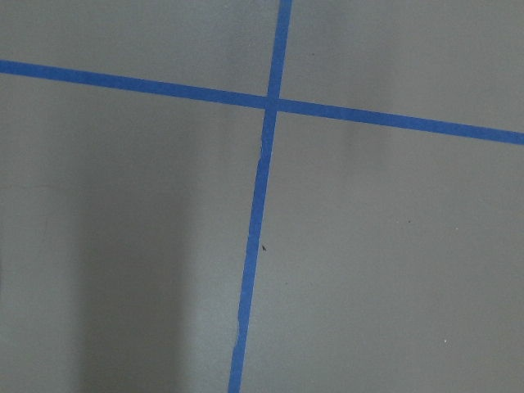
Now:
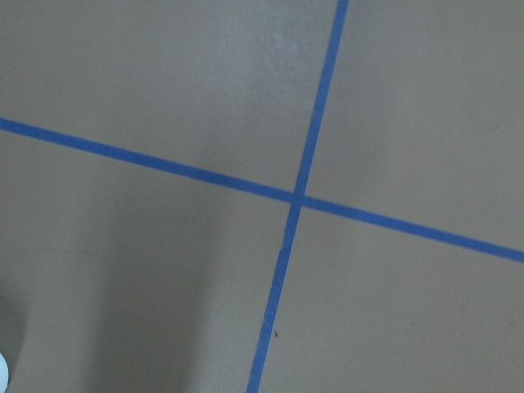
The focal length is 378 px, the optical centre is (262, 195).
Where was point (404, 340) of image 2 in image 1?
[400, 241]
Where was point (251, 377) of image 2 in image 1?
[243, 293]
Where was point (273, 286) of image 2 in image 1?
[256, 200]
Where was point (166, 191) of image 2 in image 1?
[127, 110]
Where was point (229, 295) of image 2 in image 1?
[210, 214]
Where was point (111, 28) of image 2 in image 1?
out of view
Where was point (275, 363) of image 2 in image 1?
[266, 277]
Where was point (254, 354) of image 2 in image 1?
[243, 270]
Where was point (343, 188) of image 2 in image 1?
[322, 85]
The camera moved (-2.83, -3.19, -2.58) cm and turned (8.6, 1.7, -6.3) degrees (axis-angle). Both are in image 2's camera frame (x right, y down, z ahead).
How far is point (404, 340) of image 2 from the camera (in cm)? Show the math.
In image 1: (400, 241)
Lens distortion: small
Corrected for the turn = (400, 241) rotated by (-8.6, -1.7, 6.3) degrees = (383, 314)
Shift in y = 314 - 340 = -26 px
Pixels from centre = 314 - 195 = 119 px
Depth = (focal length * move down - pixels from centre * move ahead) / shift = (378 * (-3.19) - 119 * (-2.58)) / (-26) = (-1205.82 - (-307.02)) / (-26) = -898.8 / (-26) = 34.6 cm
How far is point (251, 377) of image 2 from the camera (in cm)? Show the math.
In image 1: (243, 293)
Lens distortion: small
Corrected for the turn = (243, 293) rotated by (-8.6, -1.7, 6.3) degrees = (216, 353)
Shift in x = 216 - 251 = -35 px
Pixels from centre = 216 - 262 = -46 px
Depth = (focal length * move right - pixels from centre * move ahead) / shift = (378 * (-2.83) - (-46) * (-2.58)) / (-35) = (-1069.74 - 118.68) / (-35) = -1188.42 / (-35) = 34.0 cm
